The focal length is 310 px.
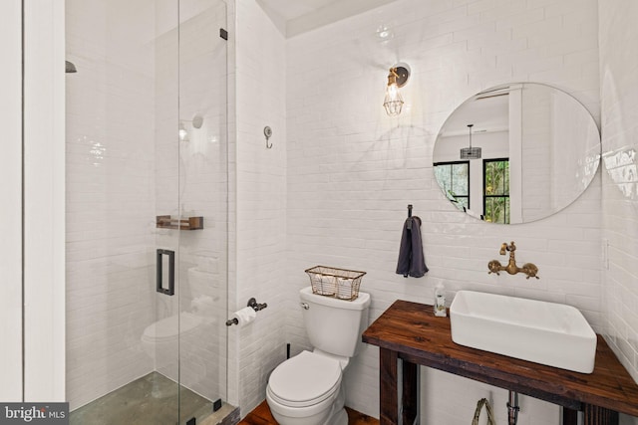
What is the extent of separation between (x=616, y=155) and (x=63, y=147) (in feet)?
6.41

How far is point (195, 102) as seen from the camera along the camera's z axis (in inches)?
68.9

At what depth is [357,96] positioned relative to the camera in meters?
2.06

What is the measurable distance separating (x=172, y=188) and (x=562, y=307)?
6.66 feet

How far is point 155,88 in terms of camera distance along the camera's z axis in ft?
5.11

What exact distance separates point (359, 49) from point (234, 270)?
167cm

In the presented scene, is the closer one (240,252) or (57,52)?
(57,52)

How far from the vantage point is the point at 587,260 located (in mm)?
1470

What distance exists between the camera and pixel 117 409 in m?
1.45

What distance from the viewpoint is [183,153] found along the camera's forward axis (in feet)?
5.53

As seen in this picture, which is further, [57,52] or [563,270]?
[563,270]

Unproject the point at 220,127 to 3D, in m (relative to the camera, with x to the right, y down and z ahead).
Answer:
(-0.60, -0.52, 1.88)

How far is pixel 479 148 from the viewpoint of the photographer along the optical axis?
1715 mm

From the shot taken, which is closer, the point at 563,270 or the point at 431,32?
the point at 563,270

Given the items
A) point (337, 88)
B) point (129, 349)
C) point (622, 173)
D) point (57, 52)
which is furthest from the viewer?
point (337, 88)

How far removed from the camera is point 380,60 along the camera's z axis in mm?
1980

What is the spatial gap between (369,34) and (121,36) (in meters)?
1.43

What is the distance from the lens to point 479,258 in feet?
5.58

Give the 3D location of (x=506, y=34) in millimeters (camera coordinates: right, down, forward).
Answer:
(997, -947, 1625)

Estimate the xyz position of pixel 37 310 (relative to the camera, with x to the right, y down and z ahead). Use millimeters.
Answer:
(-685, 238, 745)

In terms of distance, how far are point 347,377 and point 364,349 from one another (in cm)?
26

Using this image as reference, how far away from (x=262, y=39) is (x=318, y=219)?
131 cm

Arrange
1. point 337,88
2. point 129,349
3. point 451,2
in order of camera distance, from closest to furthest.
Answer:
point 129,349 → point 451,2 → point 337,88
